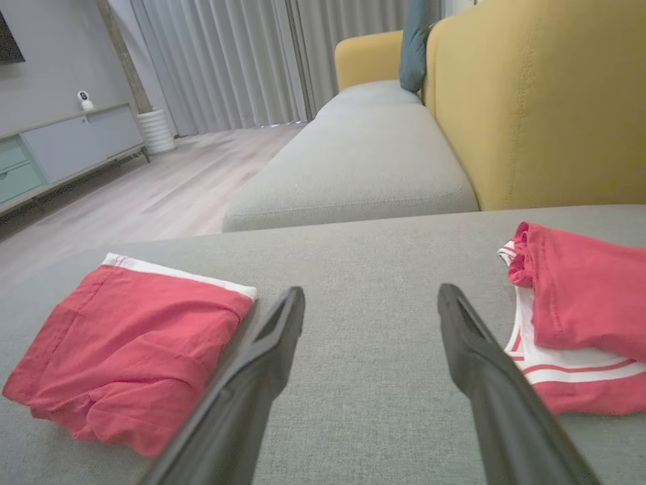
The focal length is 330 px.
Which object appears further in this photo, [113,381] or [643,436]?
[113,381]

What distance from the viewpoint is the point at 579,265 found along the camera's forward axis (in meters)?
0.252

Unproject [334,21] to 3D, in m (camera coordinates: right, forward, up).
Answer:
(0.122, 3.355, 2.129)

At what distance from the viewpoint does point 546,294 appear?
0.752 feet

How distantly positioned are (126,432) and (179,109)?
4422mm

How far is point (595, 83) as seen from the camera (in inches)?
17.38

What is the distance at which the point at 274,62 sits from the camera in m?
3.603

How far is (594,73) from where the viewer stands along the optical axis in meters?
0.437

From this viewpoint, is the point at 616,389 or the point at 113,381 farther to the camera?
the point at 113,381

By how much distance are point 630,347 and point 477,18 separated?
0.798 m

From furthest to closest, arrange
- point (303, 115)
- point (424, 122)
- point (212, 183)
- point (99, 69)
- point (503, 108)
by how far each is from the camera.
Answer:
1. point (303, 115)
2. point (99, 69)
3. point (212, 183)
4. point (424, 122)
5. point (503, 108)

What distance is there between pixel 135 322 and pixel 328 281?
17.7cm

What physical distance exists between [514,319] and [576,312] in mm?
51

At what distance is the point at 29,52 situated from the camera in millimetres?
2591

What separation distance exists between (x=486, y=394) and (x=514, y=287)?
268 mm

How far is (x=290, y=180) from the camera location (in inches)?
30.91

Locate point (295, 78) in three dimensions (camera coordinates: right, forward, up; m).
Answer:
(-0.270, 3.621, 1.690)

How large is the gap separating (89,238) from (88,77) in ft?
6.616

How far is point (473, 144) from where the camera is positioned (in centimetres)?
70.0

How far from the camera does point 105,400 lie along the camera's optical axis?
0.235 meters

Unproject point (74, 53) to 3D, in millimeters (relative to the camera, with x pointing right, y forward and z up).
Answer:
(-1980, 2939, 1507)

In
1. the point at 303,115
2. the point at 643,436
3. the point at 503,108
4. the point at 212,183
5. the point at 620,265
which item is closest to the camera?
the point at 643,436

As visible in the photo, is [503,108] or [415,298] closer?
[415,298]
